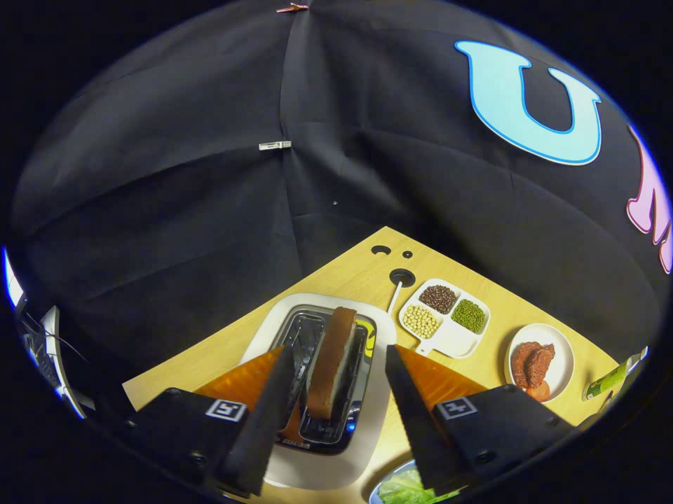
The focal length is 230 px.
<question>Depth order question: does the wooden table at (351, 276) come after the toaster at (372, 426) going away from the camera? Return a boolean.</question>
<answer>true</answer>
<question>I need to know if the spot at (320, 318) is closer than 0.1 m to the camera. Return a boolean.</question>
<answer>false</answer>
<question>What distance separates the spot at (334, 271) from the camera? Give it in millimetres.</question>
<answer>471 mm</answer>
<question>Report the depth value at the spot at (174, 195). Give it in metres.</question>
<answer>0.482 m</answer>
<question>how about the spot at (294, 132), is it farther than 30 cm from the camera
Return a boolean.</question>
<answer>true</answer>
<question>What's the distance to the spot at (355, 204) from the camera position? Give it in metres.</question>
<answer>0.720 m</answer>
